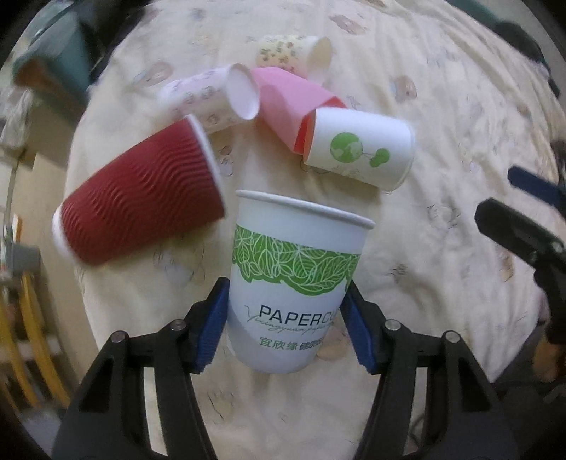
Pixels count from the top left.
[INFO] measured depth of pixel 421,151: 20.8 cm.
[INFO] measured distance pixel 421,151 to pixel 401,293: 16.2 cm.
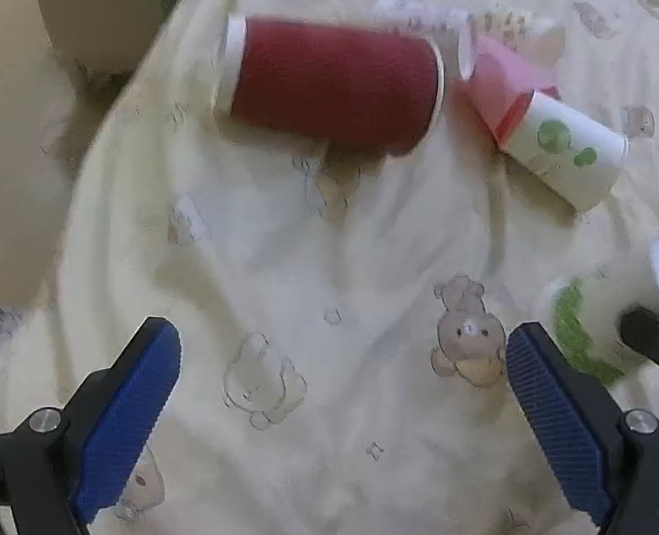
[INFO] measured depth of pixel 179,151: 24.3 cm.
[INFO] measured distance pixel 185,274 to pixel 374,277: 11.2 cm.
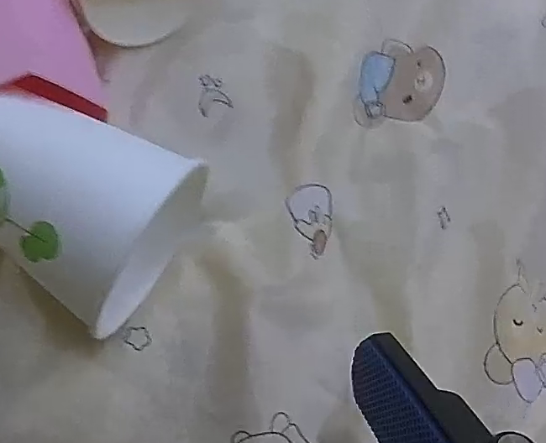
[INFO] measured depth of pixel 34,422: 17.1 cm.
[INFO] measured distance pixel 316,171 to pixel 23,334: 13.9 cm.
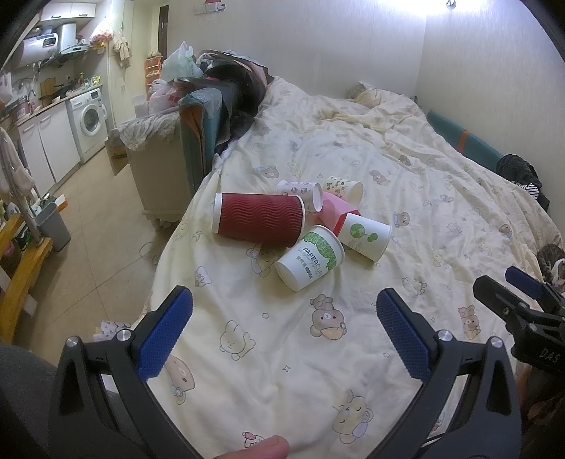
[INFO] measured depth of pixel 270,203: 31.7 cm.
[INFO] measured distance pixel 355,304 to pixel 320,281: 6.5 cm.
